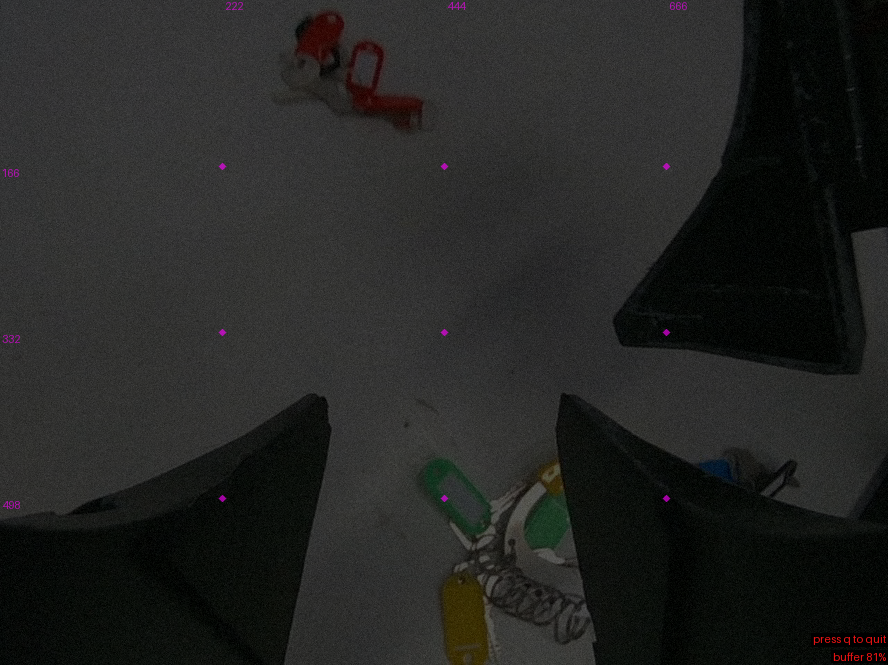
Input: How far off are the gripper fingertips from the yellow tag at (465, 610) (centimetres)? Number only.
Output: 18.6
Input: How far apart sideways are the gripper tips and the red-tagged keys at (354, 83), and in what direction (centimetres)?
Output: left: 6.6
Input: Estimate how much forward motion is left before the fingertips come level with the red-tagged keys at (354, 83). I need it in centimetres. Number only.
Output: 29.1
